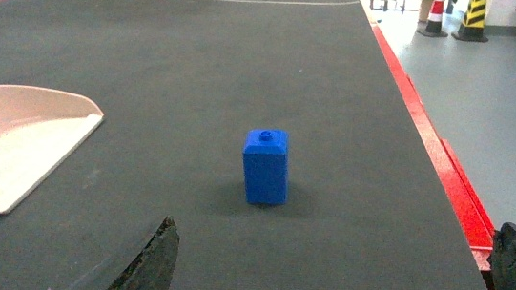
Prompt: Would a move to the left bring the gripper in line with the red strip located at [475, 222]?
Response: No.

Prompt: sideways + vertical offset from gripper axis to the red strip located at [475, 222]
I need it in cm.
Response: Right: 18.5 cm, down: 21.6 cm.

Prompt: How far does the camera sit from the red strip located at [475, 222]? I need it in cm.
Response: 42.4 cm.

